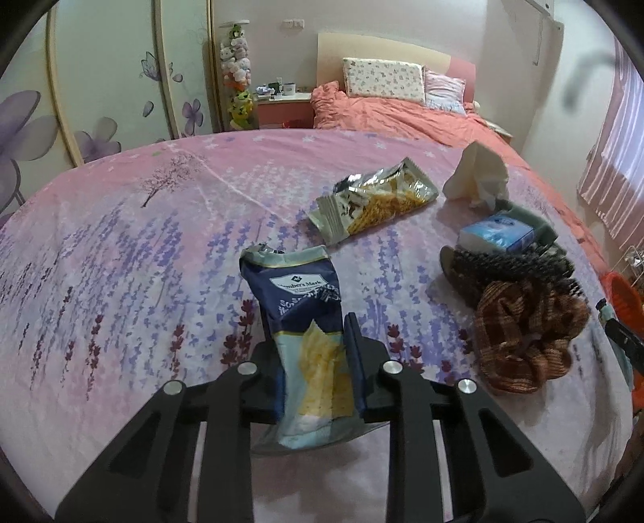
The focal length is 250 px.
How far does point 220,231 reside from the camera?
204mm

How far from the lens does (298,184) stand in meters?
0.25

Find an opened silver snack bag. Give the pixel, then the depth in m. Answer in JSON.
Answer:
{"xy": [378, 197], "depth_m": 0.205}

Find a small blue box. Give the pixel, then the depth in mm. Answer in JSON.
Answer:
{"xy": [499, 235], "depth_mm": 170}

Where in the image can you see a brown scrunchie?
[527, 346]

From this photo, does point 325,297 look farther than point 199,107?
No

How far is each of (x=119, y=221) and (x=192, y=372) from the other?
212 millimetres

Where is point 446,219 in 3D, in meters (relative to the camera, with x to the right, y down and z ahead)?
(0.128, -0.045, 0.226)

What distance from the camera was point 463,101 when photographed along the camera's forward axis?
1653 mm

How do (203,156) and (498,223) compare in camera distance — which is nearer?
(498,223)

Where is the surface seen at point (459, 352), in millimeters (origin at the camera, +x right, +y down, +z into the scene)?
(91, 59, 137)

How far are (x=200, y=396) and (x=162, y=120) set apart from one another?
1.57 metres

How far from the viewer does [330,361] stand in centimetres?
9.4

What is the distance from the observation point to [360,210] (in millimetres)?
198

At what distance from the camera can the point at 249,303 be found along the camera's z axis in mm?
160

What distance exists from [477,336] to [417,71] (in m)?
2.20

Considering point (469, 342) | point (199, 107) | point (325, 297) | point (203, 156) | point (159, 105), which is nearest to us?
point (325, 297)

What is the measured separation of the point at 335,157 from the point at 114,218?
28.9 cm

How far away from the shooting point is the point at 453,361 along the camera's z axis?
13.3 cm

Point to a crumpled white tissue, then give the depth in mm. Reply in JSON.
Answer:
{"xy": [479, 177], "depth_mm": 205}

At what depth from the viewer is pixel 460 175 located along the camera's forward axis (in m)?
0.21
